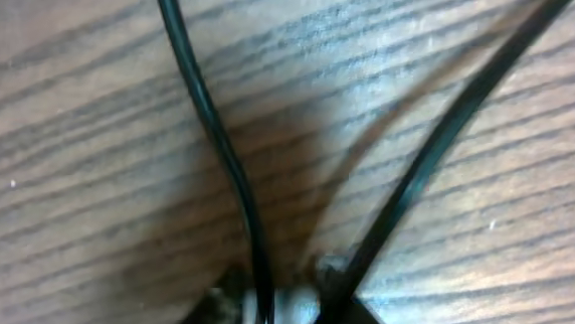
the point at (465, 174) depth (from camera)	96 mm
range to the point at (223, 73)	90 mm
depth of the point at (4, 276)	96 mm
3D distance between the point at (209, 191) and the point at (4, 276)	67 mm
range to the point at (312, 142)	94 mm
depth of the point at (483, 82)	93 mm
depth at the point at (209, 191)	95 mm
